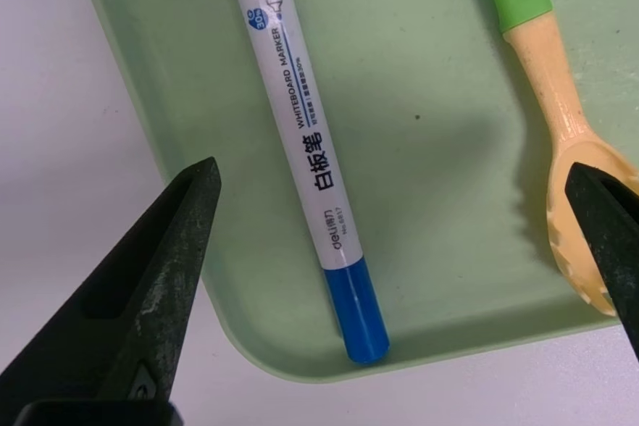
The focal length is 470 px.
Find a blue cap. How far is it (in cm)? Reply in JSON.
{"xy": [348, 279], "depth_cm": 16.2}
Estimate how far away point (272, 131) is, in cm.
16.3
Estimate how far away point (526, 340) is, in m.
0.170
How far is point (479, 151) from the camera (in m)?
0.161
